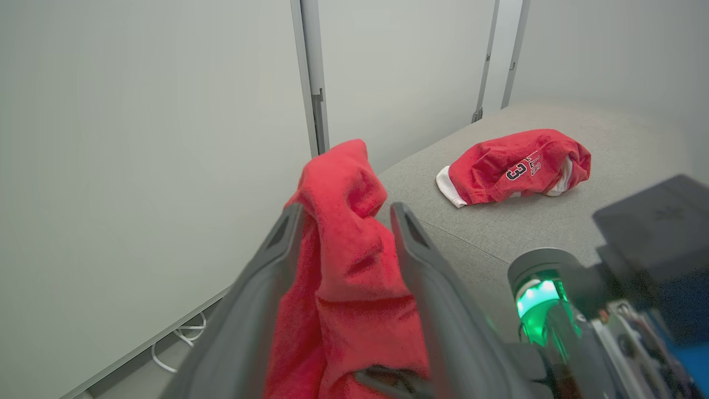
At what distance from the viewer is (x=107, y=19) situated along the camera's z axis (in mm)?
382

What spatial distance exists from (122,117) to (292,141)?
348 millimetres

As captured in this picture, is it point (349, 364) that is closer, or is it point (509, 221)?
point (349, 364)

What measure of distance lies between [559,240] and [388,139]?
2.275 ft

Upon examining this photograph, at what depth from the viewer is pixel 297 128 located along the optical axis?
0.703 m

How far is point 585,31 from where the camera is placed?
101.6 cm

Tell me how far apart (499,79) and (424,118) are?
0.565 m

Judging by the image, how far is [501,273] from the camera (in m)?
0.390

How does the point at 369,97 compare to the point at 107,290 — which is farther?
the point at 369,97

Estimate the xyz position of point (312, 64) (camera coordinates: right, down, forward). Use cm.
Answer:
(-10.6, -31.5, 67.1)

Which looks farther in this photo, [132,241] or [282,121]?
[282,121]

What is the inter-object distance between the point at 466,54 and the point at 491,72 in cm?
27.9

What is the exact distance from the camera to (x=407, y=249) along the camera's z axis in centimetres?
8.2

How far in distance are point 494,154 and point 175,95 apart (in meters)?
0.576

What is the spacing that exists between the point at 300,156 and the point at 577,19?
1214mm

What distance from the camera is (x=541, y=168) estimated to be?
432 millimetres

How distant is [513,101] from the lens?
1.352 m

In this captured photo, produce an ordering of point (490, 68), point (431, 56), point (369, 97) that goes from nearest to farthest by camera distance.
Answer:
point (369, 97), point (431, 56), point (490, 68)

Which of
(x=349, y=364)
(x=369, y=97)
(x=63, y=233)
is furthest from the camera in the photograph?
(x=369, y=97)

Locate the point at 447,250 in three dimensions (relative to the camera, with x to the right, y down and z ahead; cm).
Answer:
(15.3, 10.0, 44.6)

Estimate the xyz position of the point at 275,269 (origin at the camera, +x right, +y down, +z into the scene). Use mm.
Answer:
(-24, 24, 81)

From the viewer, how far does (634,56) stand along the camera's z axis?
0.927m

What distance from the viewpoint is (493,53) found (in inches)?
51.65
